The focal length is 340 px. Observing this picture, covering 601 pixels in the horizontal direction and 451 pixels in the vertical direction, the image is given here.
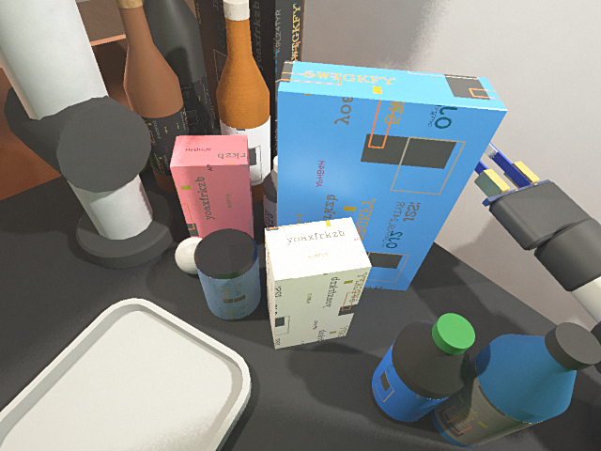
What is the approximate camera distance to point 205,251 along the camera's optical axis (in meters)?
0.394

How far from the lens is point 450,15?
1.934 feet

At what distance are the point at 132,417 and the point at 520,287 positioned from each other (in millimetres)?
785

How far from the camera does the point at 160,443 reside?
1.176 ft

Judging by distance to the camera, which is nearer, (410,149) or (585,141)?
(410,149)

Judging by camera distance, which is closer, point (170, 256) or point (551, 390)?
point (551, 390)

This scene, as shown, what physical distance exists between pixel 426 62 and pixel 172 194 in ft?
1.786

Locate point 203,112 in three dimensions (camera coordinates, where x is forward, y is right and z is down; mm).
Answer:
(610, -175, -204)

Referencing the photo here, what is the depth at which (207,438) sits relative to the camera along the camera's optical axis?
1.192 ft

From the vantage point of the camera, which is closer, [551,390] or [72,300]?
[551,390]

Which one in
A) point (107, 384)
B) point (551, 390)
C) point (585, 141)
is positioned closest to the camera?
point (551, 390)

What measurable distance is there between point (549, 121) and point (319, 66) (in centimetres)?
46.6

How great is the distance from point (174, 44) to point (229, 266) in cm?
35.9

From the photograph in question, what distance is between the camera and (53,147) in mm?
338

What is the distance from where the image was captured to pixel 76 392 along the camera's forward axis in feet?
1.265

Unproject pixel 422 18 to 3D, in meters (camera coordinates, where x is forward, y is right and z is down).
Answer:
(0.625, 0.224, -0.382)

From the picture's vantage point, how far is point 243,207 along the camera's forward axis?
18.50 inches

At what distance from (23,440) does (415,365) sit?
0.406 meters

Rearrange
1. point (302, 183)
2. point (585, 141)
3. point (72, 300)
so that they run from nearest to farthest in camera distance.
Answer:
point (302, 183), point (72, 300), point (585, 141)

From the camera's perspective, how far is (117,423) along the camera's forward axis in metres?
0.368

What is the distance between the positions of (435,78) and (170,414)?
44.2cm

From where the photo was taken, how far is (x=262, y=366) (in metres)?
0.418

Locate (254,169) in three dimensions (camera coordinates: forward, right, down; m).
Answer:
(0.549, -0.075, -0.090)
